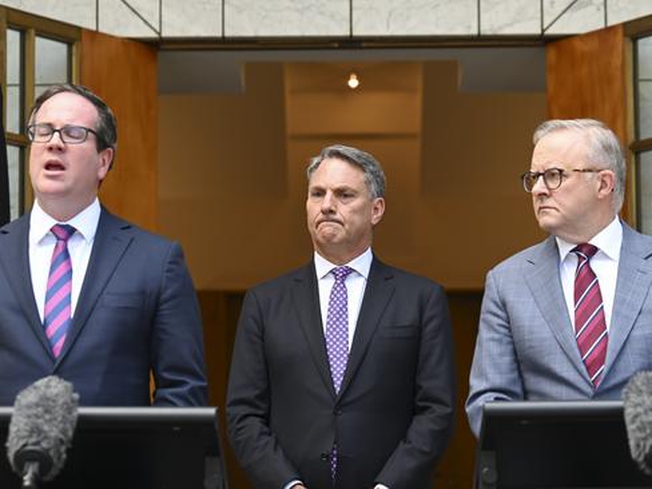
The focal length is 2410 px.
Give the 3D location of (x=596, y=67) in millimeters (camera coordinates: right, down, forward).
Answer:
(1179, -771, 10511)

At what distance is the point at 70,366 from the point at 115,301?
205 millimetres

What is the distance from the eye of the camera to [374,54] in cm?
1152

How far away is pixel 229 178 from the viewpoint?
1923cm

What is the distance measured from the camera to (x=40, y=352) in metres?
5.61

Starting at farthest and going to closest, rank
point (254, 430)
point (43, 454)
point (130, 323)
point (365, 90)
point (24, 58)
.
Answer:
1. point (365, 90)
2. point (24, 58)
3. point (254, 430)
4. point (130, 323)
5. point (43, 454)

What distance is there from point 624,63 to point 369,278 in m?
3.55

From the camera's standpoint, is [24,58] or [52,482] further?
[24,58]

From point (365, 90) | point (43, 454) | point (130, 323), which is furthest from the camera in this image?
point (365, 90)

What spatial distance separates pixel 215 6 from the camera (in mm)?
10863

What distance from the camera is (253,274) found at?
787 inches

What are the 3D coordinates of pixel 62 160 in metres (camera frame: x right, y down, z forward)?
(-0.63, -0.20, 5.73)

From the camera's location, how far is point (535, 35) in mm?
10816

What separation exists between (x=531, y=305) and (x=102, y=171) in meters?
1.11

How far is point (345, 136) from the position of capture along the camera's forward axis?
18.8 meters

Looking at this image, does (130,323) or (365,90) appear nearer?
(130,323)

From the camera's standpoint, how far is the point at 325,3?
10873 millimetres

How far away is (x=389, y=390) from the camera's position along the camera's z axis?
22.2 feet

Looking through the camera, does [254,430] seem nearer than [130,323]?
No

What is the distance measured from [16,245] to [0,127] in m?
3.48

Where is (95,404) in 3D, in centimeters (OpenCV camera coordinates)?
(-54, 37, 562)

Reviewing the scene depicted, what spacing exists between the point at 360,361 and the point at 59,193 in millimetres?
1342

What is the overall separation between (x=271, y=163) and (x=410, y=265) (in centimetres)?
177
